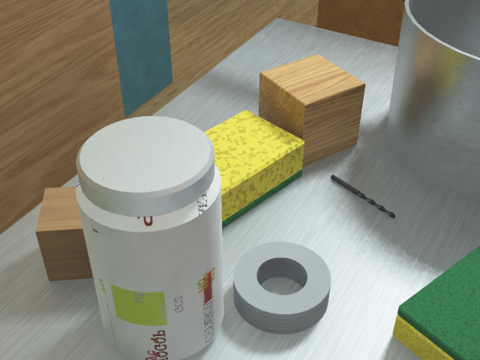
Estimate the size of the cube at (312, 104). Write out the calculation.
Actual size ≈ 8.4 cm
Edges: (298, 60), (330, 155)
Apparent size = √((330 − 298)² + (155 − 60)²) = 100 px
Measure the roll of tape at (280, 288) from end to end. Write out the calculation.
Actual size ≈ 5.9 cm
Edges: (233, 288), (329, 288)
Apparent size = 329 − 233 = 96 px
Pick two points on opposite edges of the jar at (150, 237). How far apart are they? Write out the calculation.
Actual size ≈ 7.0 cm
Edges: (86, 239), (221, 236)
Apparent size = √((221 − 86)² + (239 − 236)²) = 135 px
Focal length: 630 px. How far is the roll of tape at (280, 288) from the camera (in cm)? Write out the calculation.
Distance = focal length × actual size / apparent size = 630 × 5.9 / 96 = 38.7 cm
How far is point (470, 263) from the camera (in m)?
0.391
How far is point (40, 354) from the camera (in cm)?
36.9
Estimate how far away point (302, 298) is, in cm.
37.9
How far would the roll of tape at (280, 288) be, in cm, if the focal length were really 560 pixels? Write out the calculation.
Distance = focal length × actual size / apparent size = 560 × 5.9 / 96 = 34.4 cm
